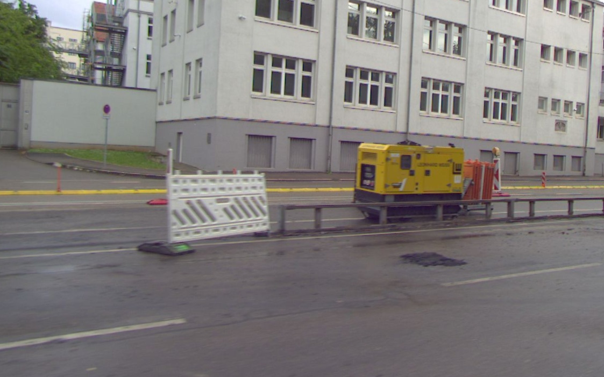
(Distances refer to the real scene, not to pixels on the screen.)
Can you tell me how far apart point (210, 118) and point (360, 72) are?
938 centimetres

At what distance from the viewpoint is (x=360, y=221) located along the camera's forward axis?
10373 millimetres

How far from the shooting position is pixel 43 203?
11.4 meters

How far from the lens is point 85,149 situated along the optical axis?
3087 cm

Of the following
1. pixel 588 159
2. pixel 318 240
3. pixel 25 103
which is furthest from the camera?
pixel 588 159

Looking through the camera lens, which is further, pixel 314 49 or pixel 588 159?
pixel 588 159

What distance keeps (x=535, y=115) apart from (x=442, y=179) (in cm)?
3083

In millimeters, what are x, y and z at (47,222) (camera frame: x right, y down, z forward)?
(-4352, 548, 9401)

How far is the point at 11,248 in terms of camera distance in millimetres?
7559

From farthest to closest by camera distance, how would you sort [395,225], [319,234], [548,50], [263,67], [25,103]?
1. [548,50]
2. [25,103]
3. [263,67]
4. [395,225]
5. [319,234]

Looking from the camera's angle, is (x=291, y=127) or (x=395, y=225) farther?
(x=291, y=127)

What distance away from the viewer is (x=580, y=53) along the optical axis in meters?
40.8

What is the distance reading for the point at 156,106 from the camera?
37.0 m

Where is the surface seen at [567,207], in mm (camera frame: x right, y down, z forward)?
(6773, 453, 13182)

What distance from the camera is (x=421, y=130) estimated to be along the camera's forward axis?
109 ft

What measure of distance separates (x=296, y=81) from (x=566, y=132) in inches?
943

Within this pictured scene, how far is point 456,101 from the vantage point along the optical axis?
34.7 m

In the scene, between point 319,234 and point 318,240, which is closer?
point 318,240

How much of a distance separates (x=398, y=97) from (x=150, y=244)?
26.4m

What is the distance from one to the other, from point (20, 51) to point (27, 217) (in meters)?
44.1

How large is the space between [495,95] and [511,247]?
30683mm

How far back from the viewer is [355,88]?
30.6 metres

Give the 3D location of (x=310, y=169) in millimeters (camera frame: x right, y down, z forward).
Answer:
(488, -975, 28574)
